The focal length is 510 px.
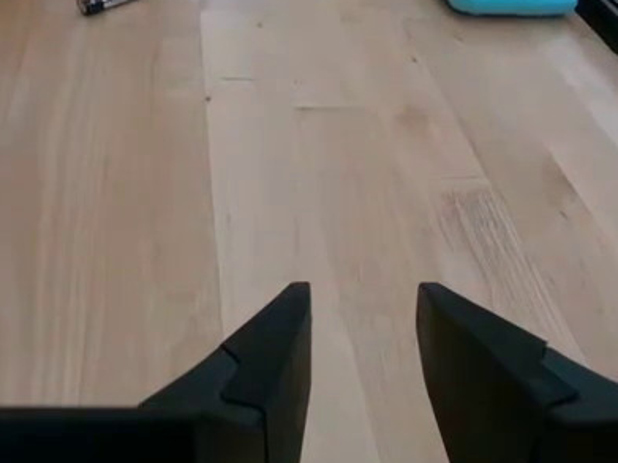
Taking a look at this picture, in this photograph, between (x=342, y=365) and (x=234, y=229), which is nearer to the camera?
(x=342, y=365)

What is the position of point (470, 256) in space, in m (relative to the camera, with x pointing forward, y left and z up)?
(0.226, -0.071, -0.011)

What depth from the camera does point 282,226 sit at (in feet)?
0.730

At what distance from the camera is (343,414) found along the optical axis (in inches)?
6.87

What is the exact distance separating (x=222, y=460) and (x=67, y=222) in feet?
0.622

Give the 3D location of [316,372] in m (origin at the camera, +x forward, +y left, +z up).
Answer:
(0.183, -0.003, -0.050)

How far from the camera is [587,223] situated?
0.250 meters

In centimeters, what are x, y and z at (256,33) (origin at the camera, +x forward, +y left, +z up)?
(31.5, 3.2, 12.3)

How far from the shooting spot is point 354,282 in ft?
0.686

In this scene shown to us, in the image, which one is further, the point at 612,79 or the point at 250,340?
the point at 612,79

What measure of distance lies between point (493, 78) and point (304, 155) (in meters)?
0.152

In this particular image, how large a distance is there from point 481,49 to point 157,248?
0.852 feet

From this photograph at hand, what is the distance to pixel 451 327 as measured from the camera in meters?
0.084

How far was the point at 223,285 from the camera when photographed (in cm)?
20.0

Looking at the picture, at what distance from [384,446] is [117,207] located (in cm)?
14.0

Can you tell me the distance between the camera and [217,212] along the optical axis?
0.222 m

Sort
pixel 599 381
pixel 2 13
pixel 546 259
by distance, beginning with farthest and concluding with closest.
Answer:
pixel 2 13 → pixel 546 259 → pixel 599 381

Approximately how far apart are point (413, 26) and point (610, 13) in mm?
156

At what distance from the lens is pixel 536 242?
0.779 feet

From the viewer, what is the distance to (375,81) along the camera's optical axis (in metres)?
0.301

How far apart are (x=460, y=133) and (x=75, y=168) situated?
7.77 inches

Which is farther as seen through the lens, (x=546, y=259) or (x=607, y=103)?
(x=607, y=103)

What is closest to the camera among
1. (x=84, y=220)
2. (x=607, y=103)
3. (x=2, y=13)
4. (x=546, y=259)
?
(x=84, y=220)
